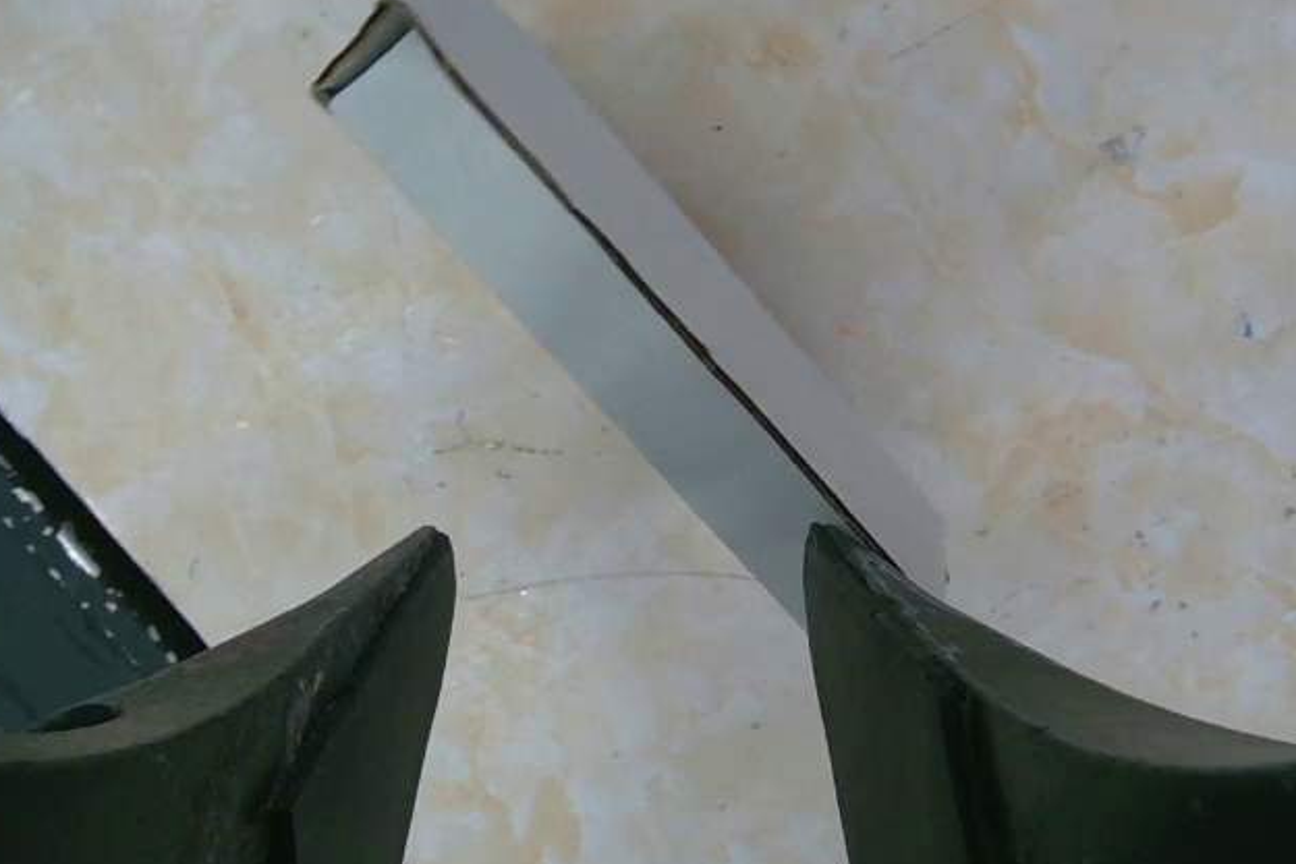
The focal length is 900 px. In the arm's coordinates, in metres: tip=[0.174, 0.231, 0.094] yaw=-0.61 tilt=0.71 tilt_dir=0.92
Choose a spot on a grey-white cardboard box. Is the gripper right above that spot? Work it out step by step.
Grey-white cardboard box: at (446, 92)
Where the gripper would land: (620, 448)
Gap right in the picture ~ -0.026 m
Gap up in the picture ~ 0.069 m
Picture right, in the arm's axes = (cos(yaw), sin(yaw)) = (cos(-0.61), sin(-0.61)) = (0.820, -0.573)
Picture up, in the arm's axes = (-sin(yaw), cos(yaw)) = (0.573, 0.820)
Move = gap right * picture right + gap up * picture up = -0.026 * (0.820, -0.573) + 0.069 * (0.573, 0.820) = (0.018, 0.071) m
Goal = tip + move = (0.174, 0.231) + (0.018, 0.071) = (0.192, 0.302) m
Length of the move = sqrt(0.018**2 + 0.071**2) = 0.073 m
Lined up (within 0.02 m)? 0.073 >= 0.02, so no
